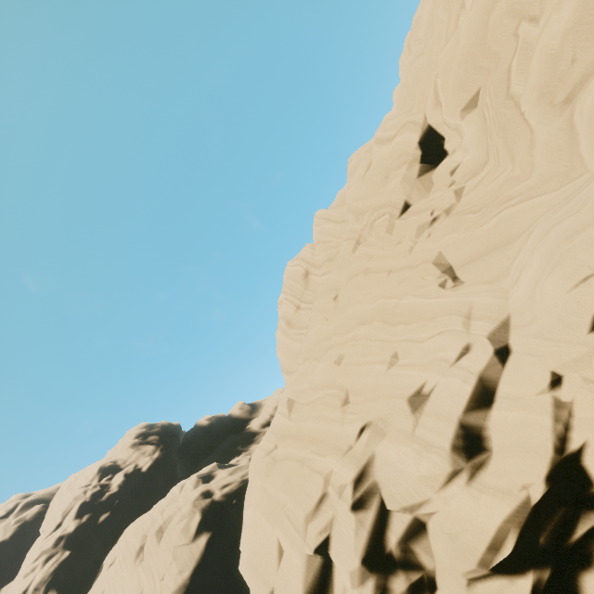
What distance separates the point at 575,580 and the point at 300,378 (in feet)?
45.9

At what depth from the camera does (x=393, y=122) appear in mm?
18172

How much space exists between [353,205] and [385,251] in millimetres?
4570

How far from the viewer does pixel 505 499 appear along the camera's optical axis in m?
7.41

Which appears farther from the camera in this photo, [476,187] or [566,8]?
[476,187]

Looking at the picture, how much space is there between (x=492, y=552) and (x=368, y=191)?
17.5 metres

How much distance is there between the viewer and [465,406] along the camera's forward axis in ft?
29.7

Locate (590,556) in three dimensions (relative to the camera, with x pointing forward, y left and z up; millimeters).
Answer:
(7000, -6923, -6114)

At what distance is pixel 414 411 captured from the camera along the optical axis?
31.8 feet

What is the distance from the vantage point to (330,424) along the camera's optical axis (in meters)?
11.2

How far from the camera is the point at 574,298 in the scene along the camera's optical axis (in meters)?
7.91

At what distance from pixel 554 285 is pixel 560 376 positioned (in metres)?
2.50

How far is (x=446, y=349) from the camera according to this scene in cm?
998

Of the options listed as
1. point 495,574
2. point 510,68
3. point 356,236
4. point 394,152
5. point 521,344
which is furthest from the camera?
point 356,236

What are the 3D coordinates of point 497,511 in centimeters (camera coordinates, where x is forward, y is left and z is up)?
(735, -495, -532)

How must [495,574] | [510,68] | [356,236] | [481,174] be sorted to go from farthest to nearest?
[356,236] > [481,174] > [510,68] > [495,574]

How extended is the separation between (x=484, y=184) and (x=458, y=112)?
3.81 meters

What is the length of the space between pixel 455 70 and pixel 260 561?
2170cm

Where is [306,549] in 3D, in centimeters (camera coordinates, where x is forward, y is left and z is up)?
(973, -32, -828)

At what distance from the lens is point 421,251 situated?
15.0m

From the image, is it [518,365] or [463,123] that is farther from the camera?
[463,123]

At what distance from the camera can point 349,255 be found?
1966 cm

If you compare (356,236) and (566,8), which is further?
(356,236)
